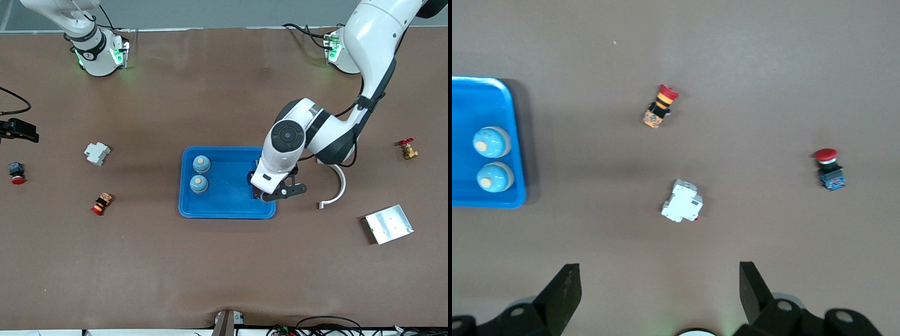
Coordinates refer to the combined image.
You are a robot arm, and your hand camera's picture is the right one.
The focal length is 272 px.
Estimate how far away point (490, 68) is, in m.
0.513
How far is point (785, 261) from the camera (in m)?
0.618
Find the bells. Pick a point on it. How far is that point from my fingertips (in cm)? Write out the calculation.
Where the fingertips would meet: pixel (659, 267), depth ≈ 16.4 cm
Bells: pixel (491, 142), depth ≈ 51.8 cm
Forward = object depth − fingertip depth = 51.8 − 16.4 = 35.4 cm
Right of the fingertips ≈ -34.8 cm
Down from the fingertips ≈ -11.1 cm
Straight-line distance = √(forward² + right² + down²) = √(35.4² + (-34.8)² + (-11.1)²) = 50.9 cm
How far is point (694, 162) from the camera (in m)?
0.554
